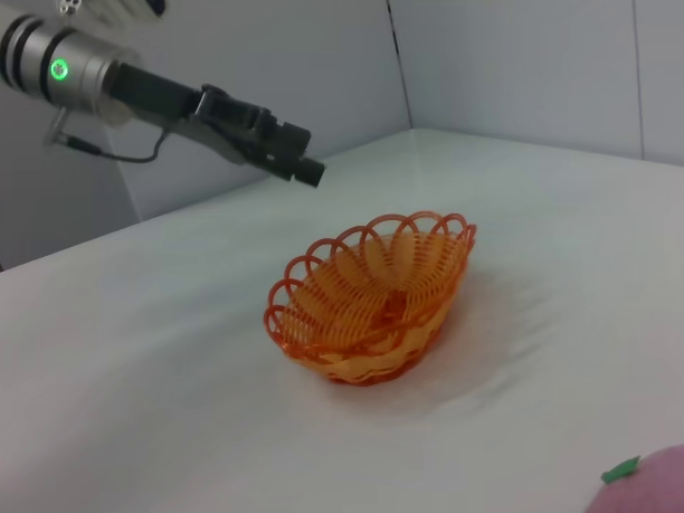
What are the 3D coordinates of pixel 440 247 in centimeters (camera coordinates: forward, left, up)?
(43.3, -6.4, 0.6)

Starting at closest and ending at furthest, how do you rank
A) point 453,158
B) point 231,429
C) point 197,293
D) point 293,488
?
1. point 293,488
2. point 231,429
3. point 197,293
4. point 453,158

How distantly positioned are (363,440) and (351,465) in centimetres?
1.7

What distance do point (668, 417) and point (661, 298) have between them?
4.21 inches

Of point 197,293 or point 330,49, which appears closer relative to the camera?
point 197,293

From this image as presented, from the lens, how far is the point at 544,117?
2.304 feet

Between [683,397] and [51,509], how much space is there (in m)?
0.308

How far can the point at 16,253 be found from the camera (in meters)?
1.041

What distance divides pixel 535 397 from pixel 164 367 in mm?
247

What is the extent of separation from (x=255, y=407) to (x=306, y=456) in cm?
6.2

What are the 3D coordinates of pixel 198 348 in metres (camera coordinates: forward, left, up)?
(0.468, 0.099, -0.063)

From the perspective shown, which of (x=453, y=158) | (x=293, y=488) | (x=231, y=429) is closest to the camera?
(x=293, y=488)

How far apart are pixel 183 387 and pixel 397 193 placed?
0.334 metres

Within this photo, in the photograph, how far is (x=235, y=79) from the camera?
0.826 meters

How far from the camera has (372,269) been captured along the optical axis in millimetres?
442

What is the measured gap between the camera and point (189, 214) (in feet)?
2.621

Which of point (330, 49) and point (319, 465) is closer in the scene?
point (319, 465)

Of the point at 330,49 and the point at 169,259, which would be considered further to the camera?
the point at 330,49

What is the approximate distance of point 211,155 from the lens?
840 mm

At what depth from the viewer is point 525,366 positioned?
14.05 inches

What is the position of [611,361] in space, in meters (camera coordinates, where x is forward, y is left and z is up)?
(0.344, -0.137, -0.053)

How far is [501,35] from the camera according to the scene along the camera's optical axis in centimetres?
71.6

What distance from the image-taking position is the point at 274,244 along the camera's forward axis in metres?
0.631
